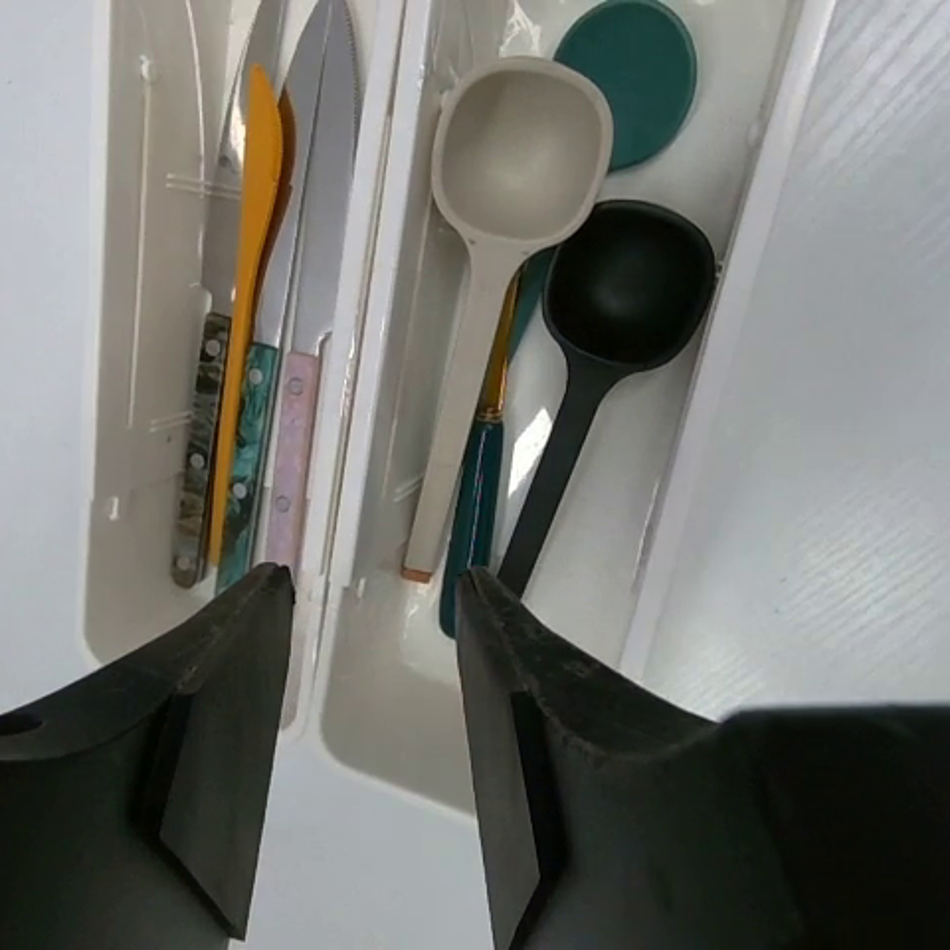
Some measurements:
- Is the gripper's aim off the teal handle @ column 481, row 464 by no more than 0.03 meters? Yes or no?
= no
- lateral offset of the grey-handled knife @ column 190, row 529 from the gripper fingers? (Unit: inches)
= 3.1 to the left
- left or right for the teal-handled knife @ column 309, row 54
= left
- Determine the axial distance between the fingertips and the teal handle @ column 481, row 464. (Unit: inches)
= 3.5
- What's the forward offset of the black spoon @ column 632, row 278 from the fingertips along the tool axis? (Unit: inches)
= 4.1
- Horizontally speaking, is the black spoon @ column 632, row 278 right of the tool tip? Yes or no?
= yes
